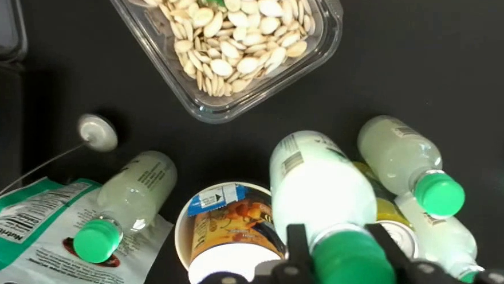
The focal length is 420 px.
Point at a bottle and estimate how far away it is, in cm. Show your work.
Pixel: (402, 158)
Endpoints: (394, 194), (429, 140)
Size in pixels = √((429 − 394)² + (194 − 140)²) = 64 px
Actual size ≈ 4.7 cm
Depth = focal length × actual size / size in pixels = 420 × 4.7 / 64 = 30.8 cm
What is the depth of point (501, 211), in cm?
44.4
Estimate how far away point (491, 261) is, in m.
0.469
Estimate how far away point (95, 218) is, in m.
0.297
